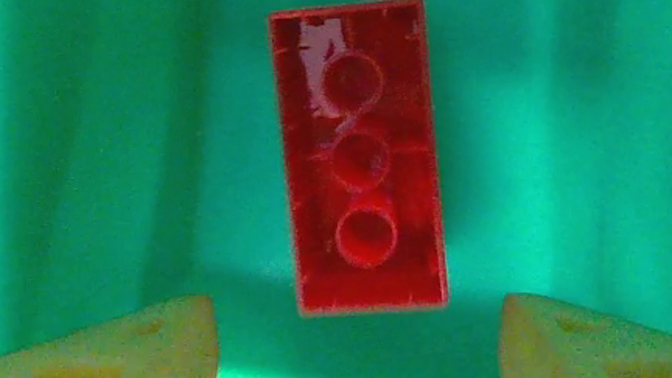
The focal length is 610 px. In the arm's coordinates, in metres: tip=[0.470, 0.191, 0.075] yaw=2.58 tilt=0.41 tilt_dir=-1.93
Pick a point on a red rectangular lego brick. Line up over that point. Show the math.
Red rectangular lego brick: at (358, 159)
Where the gripper would land: (370, 256)
Offset right in the picture: about -0.002 m
Offset up in the picture: about 0.020 m
Picture right, in the arm's axes = (cos(yaw), sin(yaw)) = (cos(2.58), sin(2.58)) = (-0.846, 0.533)
Picture up, in the arm's axes = (-sin(yaw), cos(yaw)) = (-0.533, -0.846)
Move = offset right * picture right + offset up * picture up = -0.002 * (-0.846, 0.533) + 0.020 * (-0.533, -0.846) = (-0.009, -0.018) m
New position = tip + move = (0.470, 0.191) + (-0.009, -0.018) = (0.461, 0.173) m
Length of the move = sqrt((-0.009)^2 + (-0.018)^2) = 0.02012 m
Lined up before moving (within 0.02 m)? 0.02012 >= 0.02, so no
